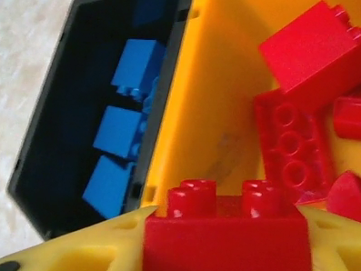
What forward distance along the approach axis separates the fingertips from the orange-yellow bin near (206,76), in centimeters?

9.3 cm forward.

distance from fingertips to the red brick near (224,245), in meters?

It measures 0.027 m.

